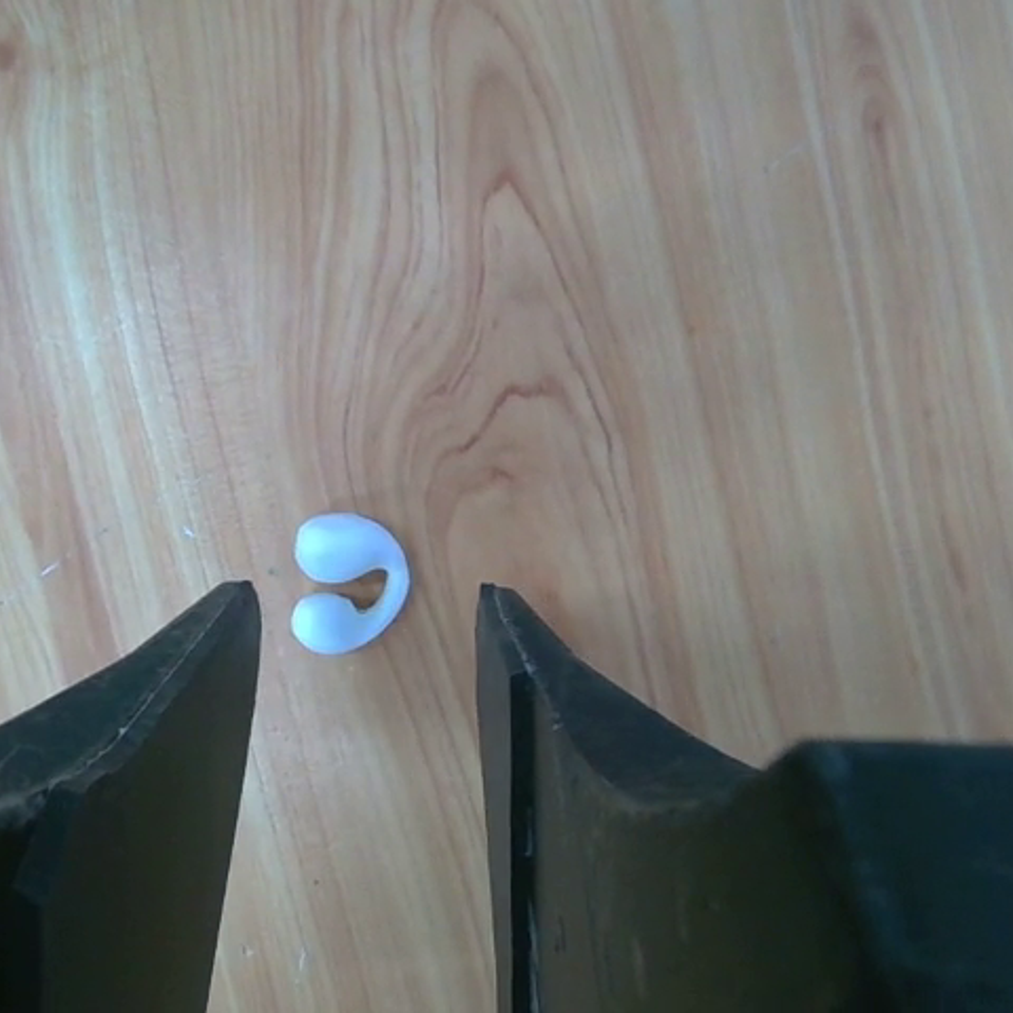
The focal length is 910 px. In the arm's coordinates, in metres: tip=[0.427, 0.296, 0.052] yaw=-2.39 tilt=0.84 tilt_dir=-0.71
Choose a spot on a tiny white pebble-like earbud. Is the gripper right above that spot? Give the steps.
Tiny white pebble-like earbud: pixel (347, 547)
Going straight down, the gripper lands at: (384, 582)
Error right in the picture ≈ -0.007 m
Error up in the picture ≈ 0.007 m
Picture right, in the arm's axes = (cos(yaw), sin(yaw)) = (cos(-2.39), sin(-2.39)) = (-0.731, -0.683)
Picture up, in the arm's axes = (-sin(yaw), cos(yaw)) = (0.683, -0.731)
Move = error right × picture right + error up × picture up = -0.007 × (-0.731, -0.683) + 0.007 × (0.683, -0.731) = (0.010, 0.000) m
Goal = tip + move = (0.427, 0.296) + (0.010, 0.000) = (0.437, 0.296) m
Distance to move = √(0.010² + 0.000²) = 0.010 m
Lined up (within 0.02 m)? 0.010 < 0.02, so yes
